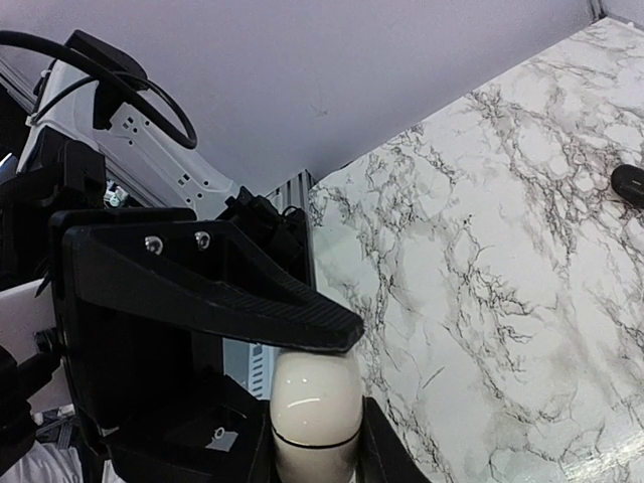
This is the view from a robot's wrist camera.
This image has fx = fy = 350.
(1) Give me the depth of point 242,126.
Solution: 0.62 m
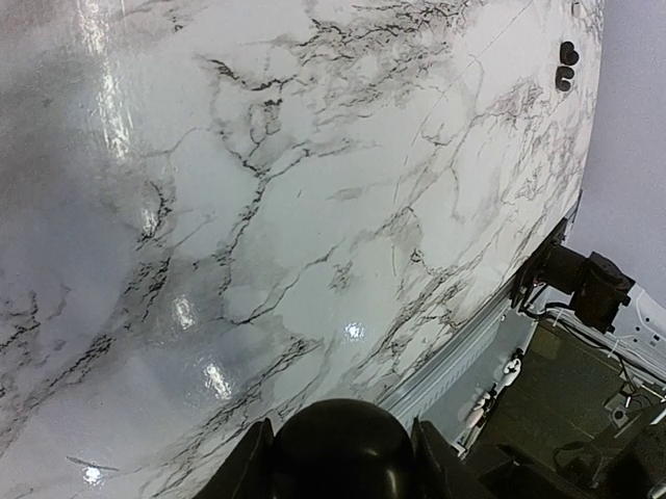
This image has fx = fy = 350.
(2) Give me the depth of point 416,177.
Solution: 0.18 m
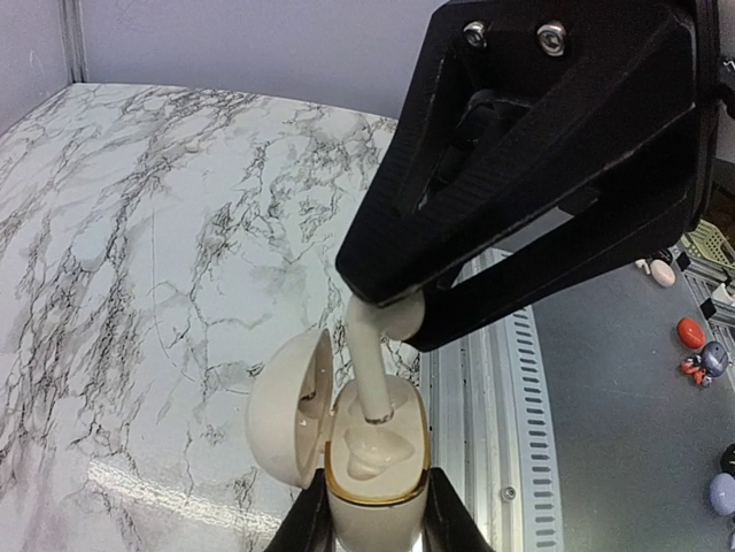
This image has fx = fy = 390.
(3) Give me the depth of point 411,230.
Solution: 0.07 m
